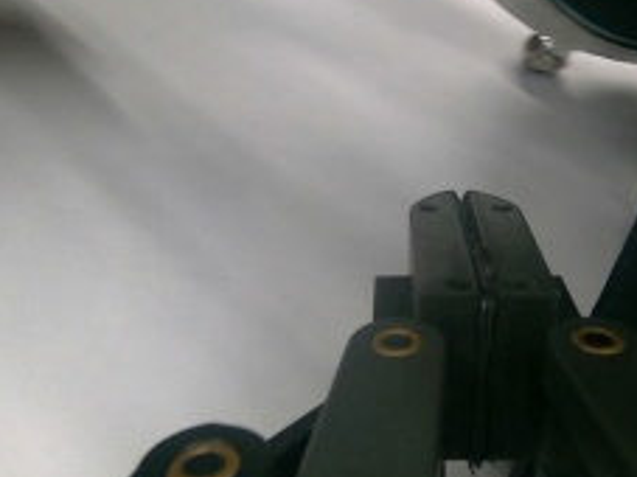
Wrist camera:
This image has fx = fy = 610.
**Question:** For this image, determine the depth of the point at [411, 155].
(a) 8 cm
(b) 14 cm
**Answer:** (b) 14 cm

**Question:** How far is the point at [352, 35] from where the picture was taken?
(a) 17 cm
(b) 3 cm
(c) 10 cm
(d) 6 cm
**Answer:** (a) 17 cm

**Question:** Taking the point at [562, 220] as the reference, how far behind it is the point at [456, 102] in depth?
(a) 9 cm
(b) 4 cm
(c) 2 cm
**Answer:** (c) 2 cm

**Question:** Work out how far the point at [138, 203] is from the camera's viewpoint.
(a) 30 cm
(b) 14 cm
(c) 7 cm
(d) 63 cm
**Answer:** (b) 14 cm

